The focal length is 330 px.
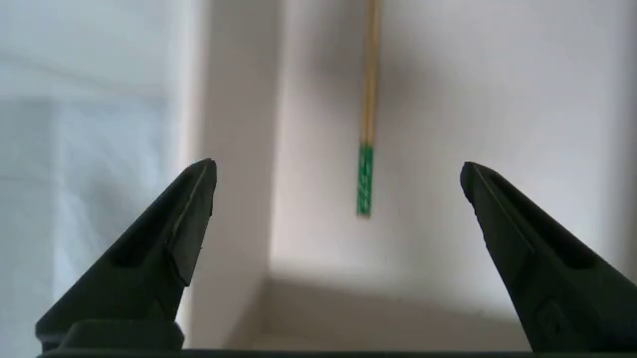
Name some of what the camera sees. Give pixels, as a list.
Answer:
- chopsticks [369, 108]

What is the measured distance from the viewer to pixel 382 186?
0.337 metres

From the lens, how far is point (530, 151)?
0.295 metres

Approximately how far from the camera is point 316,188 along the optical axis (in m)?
0.352

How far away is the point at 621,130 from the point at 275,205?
1.052 ft

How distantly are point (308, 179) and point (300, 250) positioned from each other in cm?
7.9

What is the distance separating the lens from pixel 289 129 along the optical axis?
34.7cm

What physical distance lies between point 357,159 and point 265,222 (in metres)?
0.116

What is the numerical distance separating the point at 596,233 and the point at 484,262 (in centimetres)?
9.4

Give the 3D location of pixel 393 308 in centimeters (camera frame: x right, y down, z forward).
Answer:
(8.0, 13.4, 33.7)

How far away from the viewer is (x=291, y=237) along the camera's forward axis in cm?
36.1

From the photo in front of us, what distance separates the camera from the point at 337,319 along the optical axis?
1.163 ft

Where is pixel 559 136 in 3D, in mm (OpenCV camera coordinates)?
(216, -38, 286)

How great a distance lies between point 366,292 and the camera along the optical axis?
34.3 centimetres

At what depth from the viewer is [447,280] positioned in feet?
1.051
